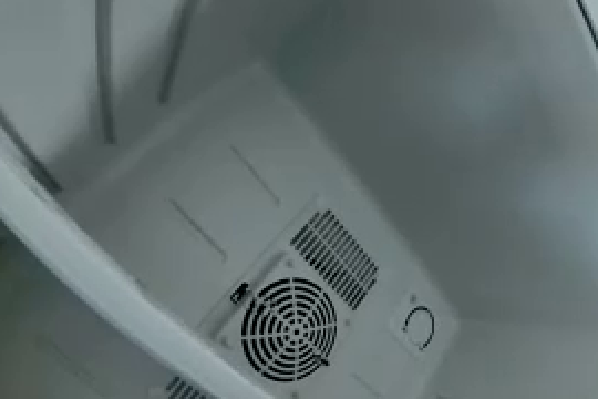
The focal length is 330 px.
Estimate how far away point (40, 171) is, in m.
0.117
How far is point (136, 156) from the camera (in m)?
0.189
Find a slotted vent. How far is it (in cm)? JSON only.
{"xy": [339, 260], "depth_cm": 28.3}
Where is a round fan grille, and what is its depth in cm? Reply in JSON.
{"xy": [289, 326], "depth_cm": 24.2}
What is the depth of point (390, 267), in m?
0.316
